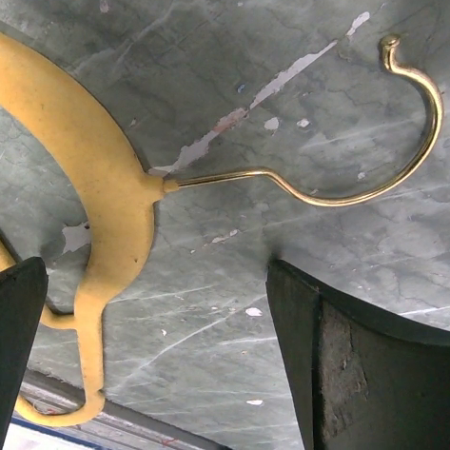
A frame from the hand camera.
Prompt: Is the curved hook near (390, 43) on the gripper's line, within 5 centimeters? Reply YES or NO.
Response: NO

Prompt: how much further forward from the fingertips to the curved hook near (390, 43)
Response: 0.9 centimeters

